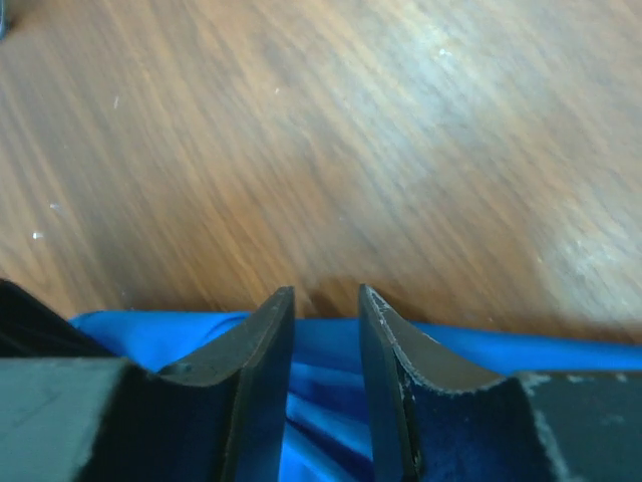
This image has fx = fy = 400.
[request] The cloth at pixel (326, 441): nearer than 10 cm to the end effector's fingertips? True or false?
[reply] True.
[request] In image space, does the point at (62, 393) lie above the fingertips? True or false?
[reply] False.
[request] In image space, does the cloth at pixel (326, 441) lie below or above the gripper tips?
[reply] Below.
